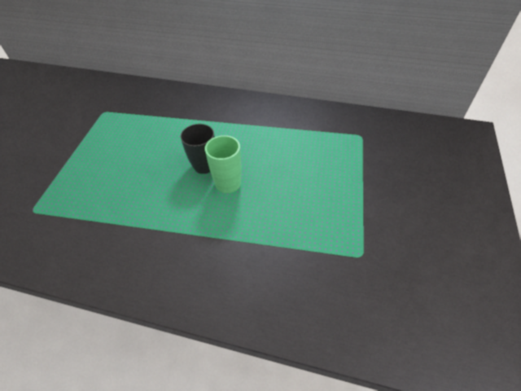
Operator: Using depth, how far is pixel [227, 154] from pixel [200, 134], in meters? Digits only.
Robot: 0.076
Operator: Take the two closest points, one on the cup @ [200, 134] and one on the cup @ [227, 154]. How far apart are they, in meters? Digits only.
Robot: 0.009
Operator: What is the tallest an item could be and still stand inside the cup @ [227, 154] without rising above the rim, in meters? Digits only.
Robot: 0.095
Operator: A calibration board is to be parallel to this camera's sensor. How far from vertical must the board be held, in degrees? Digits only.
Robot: 51
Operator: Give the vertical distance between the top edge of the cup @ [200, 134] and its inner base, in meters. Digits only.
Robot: 0.084
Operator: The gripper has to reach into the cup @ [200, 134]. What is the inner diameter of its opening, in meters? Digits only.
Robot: 0.060
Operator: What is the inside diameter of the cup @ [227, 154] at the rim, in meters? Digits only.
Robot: 0.057
